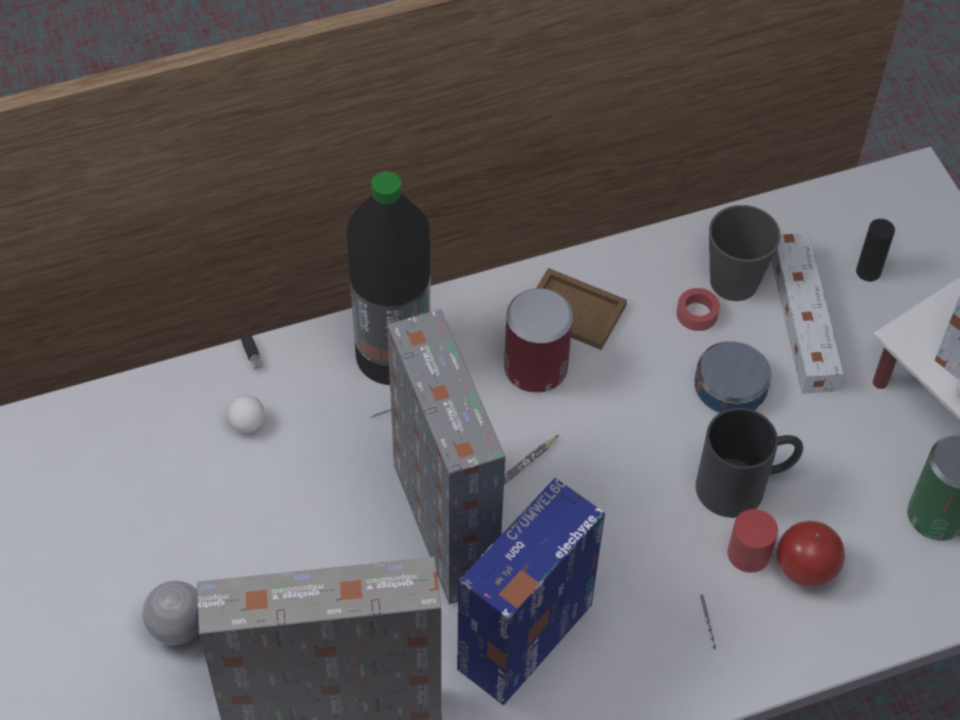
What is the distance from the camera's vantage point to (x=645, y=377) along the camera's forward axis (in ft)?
7.014

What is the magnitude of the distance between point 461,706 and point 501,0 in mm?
778

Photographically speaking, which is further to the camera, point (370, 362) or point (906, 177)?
point (906, 177)

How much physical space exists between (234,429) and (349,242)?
284 mm

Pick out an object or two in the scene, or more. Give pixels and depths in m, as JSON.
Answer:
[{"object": "cup", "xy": [743, 243], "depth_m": 2.203}, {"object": "ball", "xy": [171, 612], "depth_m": 1.891}]

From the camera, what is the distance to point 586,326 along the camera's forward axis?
217.3 cm

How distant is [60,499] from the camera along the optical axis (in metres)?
2.036

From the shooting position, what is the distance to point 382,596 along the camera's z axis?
5.428 ft

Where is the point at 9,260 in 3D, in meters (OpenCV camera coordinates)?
(-0.543, -0.115, 2.134)

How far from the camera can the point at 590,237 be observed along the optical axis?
2.505 m

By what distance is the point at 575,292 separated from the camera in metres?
2.201

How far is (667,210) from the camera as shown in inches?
99.10

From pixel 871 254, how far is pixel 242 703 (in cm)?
92.2

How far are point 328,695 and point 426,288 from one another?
0.474 meters

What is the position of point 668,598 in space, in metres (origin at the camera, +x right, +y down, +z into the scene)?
(0.202, 0.255, 1.979)

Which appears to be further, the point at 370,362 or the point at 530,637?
the point at 370,362

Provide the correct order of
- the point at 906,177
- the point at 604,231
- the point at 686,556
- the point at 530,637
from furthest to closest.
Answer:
the point at 604,231 > the point at 906,177 > the point at 686,556 > the point at 530,637

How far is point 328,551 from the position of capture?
2005 millimetres
